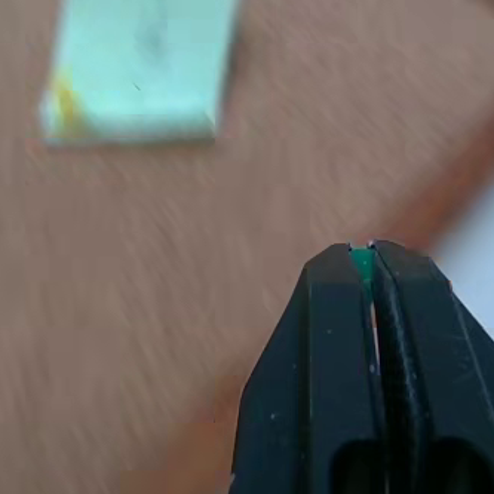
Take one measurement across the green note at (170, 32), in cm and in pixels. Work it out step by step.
Real size ≈ 5.1 cm
Endpoints: (62, 14), (230, 42)
Apparent size = √((230 - 62)² + (42 - 14)²) = 170 px
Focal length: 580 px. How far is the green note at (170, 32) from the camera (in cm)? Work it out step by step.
Depth = focal length × real size / apparent size = 580 × 5.1 / 170 = 17.4 cm
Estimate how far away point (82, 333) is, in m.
0.142
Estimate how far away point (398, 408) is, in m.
0.068
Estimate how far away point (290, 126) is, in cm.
19.4
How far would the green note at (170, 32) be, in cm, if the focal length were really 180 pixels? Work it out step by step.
Depth = focal length × real size / apparent size = 180 × 5.1 / 170 = 5.4 cm
